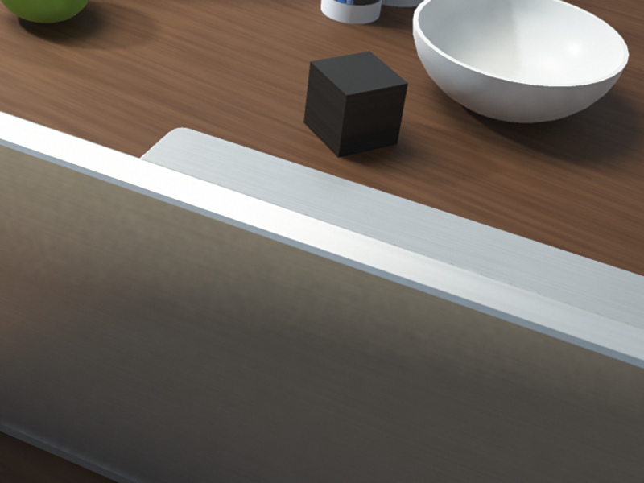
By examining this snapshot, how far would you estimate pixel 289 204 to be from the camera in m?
0.549

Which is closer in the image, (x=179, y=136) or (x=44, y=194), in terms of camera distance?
(x=44, y=194)

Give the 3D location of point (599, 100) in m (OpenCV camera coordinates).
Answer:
(0.196, -0.100, 0.710)

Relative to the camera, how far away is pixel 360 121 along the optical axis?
0.606 m

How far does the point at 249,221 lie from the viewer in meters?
0.200

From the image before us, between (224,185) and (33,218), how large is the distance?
0.320 metres

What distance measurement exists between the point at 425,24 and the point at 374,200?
18.9 cm

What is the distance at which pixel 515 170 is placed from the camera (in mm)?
624

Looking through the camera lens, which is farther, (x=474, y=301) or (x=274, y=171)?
(x=274, y=171)

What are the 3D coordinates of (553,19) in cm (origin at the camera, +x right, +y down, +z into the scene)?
(16.6, -15.9, 72.2)

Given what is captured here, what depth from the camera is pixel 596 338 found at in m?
0.183

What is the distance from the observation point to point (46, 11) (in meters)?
0.686

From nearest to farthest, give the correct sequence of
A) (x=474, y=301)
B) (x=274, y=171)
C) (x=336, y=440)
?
(x=474, y=301)
(x=336, y=440)
(x=274, y=171)

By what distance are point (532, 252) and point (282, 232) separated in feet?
1.183

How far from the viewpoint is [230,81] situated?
26.57 inches

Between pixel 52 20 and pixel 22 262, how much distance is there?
477mm

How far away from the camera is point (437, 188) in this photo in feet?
1.964
